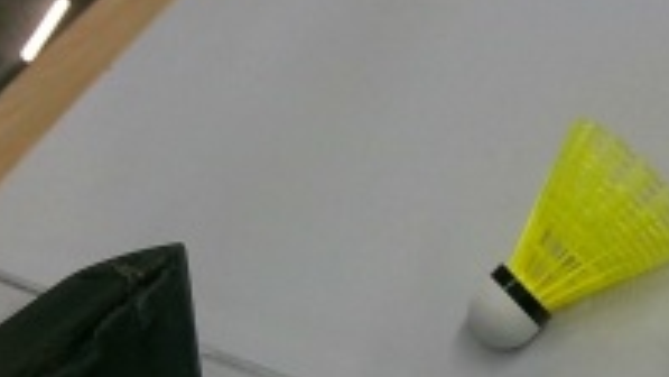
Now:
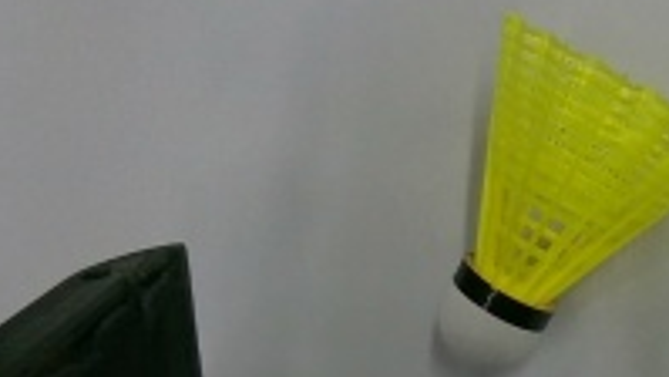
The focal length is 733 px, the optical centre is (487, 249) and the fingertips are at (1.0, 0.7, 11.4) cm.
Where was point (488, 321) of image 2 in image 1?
[510, 304]
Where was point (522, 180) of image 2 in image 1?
[561, 221]
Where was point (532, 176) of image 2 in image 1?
[568, 220]
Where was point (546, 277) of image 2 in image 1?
[559, 289]
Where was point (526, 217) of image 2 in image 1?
[556, 243]
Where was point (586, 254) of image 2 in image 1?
[589, 280]
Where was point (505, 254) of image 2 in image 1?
[534, 266]
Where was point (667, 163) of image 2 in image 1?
[656, 231]
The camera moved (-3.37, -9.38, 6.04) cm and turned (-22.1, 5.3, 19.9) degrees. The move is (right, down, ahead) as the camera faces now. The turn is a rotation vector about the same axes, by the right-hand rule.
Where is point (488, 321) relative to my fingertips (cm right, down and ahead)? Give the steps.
Match in image 1: (510, 304)
Lens distortion: small
Corrected for the turn = (510, 304) rotated by (22.1, -5.3, -19.9) degrees = (409, 20)
Parallax in y = 20 - 321 = -301 px
Pixels from centre = 20 - 249 = -229 px
Depth = (focal length * move down - pixels from centre * move ahead) / parallax = (733 * (-9.38) - (-229) * 6.04) / (-301) = (-6875.54 - (-1383.16)) / (-301) = -5492.38 / (-301) = 18.2 cm
Right of the camera = (x - centre x) * depth / focal length = (488 - 487) * 18.2 / 733 = 0.0 cm
Down from the camera = (y - centre y) * depth / focal length = (321 - 249) * 18.2 / 733 = 1.8 cm
From the fingertips = (right, down, depth) - fingertips = (0.0, 1.8, 18.2) - (1.0, 0.7, 11.4) = (-1.0, 1.1, 6.8) cm
Between the fingers? no
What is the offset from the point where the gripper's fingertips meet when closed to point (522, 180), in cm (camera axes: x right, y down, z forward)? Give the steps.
Match in image 1: (561, 221)
Lens distortion: small
Corrected for the turn = (561, 221) rotated by (22.1, -5.3, -19.9) degrees = (430, -90)
Parallax in y = -90 - 180 = -270 px
Pixels from centre = -90 - 249 = -339 px
Depth = (focal length * move down - pixels from centre * move ahead) / parallax = (733 * (-9.38) - (-339) * 6.04) / (-270) = (-6875.54 - (-2047.56)) / (-270) = -4827.98 / (-270) = 17.9 cm
Right of the camera = (x - centre x) * depth / focal length = (522 - 487) * 17.9 / 733 = 0.9 cm
Down from the camera = (y - centre y) * depth / focal length = (180 - 249) * 17.9 / 733 = -1.7 cm
From the fingertips = (right, down, depth) - fingertips = (0.9, -1.7, 17.9) - (1.0, 0.7, 11.4) = (-0.1, -2.4, 6.5) cm
Between the fingers? no
